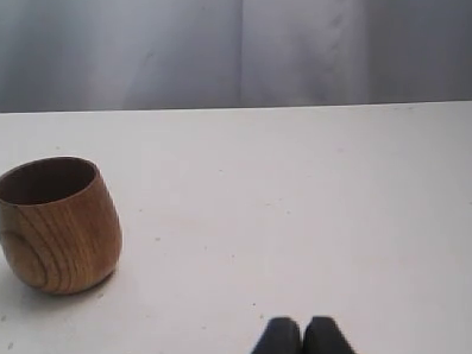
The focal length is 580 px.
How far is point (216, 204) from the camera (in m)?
0.523
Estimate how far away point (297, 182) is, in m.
0.556
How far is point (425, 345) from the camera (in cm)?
38.4
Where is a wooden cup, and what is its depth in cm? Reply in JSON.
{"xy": [57, 225], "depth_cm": 38.0}
